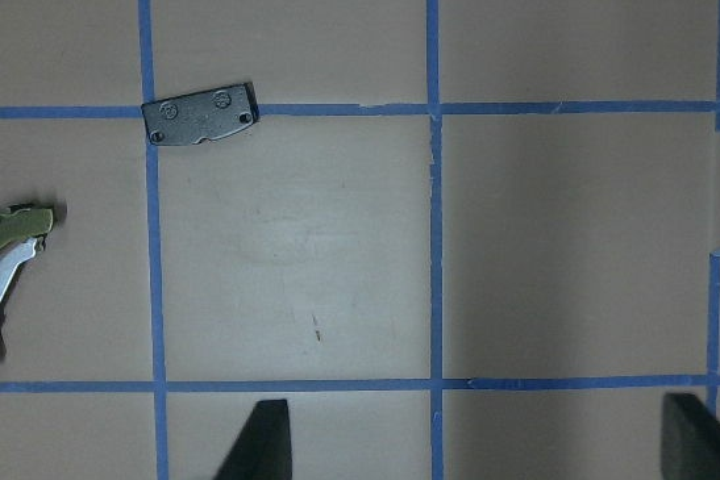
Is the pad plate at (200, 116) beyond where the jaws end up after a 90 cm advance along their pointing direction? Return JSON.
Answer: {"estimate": false}
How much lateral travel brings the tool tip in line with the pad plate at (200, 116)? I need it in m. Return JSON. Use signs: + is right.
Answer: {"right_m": -0.20}
